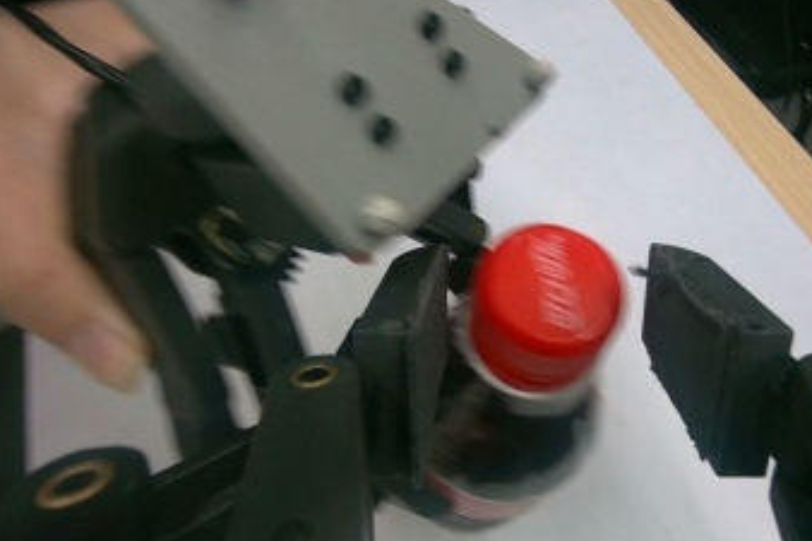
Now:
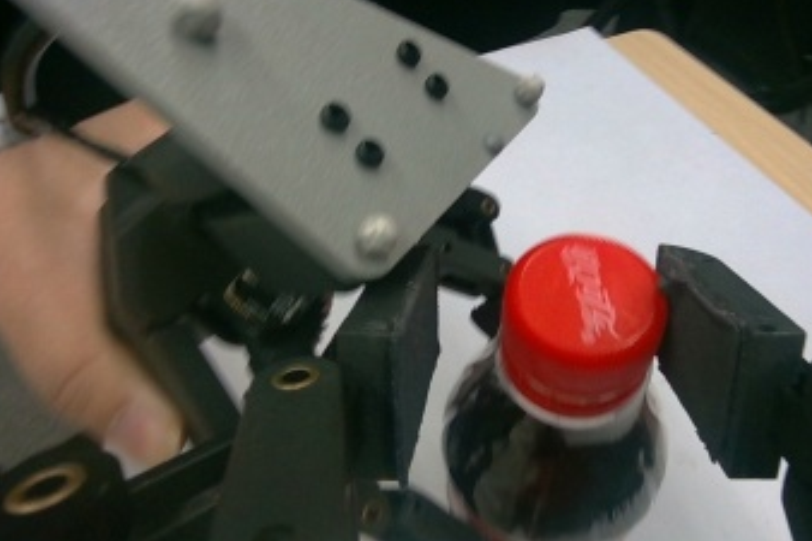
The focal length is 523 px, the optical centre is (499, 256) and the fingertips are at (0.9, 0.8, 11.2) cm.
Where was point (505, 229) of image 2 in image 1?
[481, 186]
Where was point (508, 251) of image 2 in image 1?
[481, 208]
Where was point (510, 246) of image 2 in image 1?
[484, 203]
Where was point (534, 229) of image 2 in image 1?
[507, 184]
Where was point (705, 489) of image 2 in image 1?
[639, 453]
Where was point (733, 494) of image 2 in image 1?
[665, 460]
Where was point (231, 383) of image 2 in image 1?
[196, 305]
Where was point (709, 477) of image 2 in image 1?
[642, 438]
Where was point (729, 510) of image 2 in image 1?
[668, 480]
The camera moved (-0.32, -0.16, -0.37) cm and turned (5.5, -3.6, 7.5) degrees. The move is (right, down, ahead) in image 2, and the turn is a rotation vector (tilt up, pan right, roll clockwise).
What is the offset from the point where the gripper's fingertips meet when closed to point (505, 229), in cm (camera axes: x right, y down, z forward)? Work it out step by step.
Same point in image 1: (481, 186)
Lens distortion: small
Corrected for the turn = (481, 186) rotated by (-5.5, 3.6, -7.5) degrees = (508, 237)
Shift in y = 237 - 229 = 8 px, too small to triangulate
Depth by eye ≈ 38.0 cm
Right of the camera = (x - centre x) · depth / focal length = (505 - 499) · 38.0 / 523 = 0.4 cm
Down from the camera = (y - centre y) · depth / focal length = (229 - 256) · 38.0 / 523 = -2.0 cm
From the fingertips = (right, down, depth) - fingertips = (0.4, -2.0, 38.0) - (0.9, 0.8, 11.2) = (-0.5, -2.8, 26.8) cm
Would closing now pinch that exact spot? no
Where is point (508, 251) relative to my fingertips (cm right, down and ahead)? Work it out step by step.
Same point in image 1: (481, 208)
Lens distortion: small
Corrected for the turn = (481, 208) rotated by (-5.5, 3.6, -7.5) degrees = (511, 259)
Shift in y = 259 - 251 = 8 px, too small to triangulate
Depth by eye ≈ 36.8 cm
Right of the camera = (x - centre x) · depth / focal length = (508 - 499) · 36.8 / 523 = 0.6 cm
Down from the camera = (y - centre y) · depth / focal length = (251 - 256) · 36.8 / 523 = -0.4 cm
From the fingertips = (right, down, depth) - fingertips = (0.6, -0.4, 36.8) - (0.9, 0.8, 11.2) = (-0.3, -1.2, 25.6) cm
Would closing now pinch that exact spot? no
